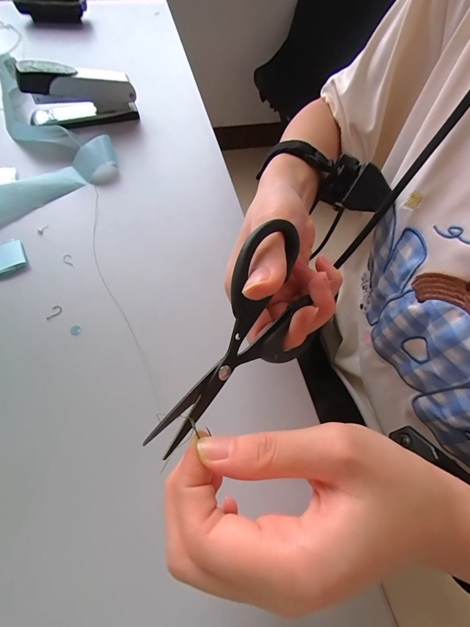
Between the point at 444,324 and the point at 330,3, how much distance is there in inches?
61.42

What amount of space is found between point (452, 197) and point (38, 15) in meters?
0.727

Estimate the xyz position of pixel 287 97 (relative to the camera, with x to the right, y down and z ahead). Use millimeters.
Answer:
(227, -943, 1267)

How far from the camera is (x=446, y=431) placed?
0.217m

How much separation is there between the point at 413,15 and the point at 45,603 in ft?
2.168

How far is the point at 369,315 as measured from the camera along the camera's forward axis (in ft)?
0.897

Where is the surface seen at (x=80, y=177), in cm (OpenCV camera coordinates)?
(-15.9, -13.9, 29.8)

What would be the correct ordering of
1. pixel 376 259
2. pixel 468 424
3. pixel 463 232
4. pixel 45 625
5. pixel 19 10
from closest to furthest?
pixel 463 232 → pixel 468 424 → pixel 376 259 → pixel 45 625 → pixel 19 10

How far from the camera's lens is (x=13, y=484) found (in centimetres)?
37.9

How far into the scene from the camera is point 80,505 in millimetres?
407

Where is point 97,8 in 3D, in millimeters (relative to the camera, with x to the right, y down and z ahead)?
(-254, -561, 534)

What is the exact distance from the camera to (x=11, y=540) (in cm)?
36.0

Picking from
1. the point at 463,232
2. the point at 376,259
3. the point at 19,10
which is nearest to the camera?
the point at 463,232

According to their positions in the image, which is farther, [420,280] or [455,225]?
[420,280]

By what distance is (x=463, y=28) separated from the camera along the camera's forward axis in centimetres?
17.7

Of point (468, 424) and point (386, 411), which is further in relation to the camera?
point (386, 411)

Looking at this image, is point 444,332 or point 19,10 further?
point 19,10

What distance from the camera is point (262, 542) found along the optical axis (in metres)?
0.097

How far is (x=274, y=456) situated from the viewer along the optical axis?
0.110 meters

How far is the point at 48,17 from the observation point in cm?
49.8

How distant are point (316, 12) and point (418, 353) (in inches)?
59.89

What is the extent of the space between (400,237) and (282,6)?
1586 millimetres

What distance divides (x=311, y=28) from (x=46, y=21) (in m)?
1.101
